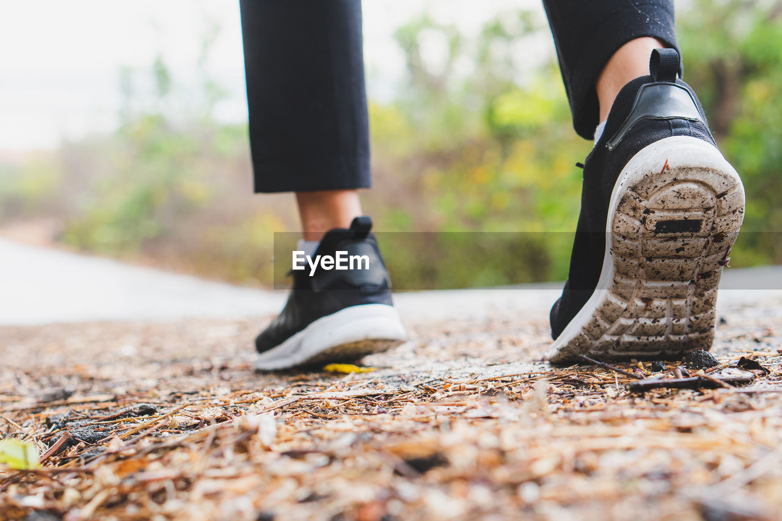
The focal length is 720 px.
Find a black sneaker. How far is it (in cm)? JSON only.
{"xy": [649, 228], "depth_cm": 45.7}
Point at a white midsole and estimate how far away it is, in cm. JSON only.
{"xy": [627, 178], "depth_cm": 45.4}
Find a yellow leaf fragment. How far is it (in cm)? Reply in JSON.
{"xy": [348, 368], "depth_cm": 61.5}
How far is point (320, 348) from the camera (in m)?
0.594
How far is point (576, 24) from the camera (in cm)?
50.2
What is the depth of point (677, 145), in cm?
44.7
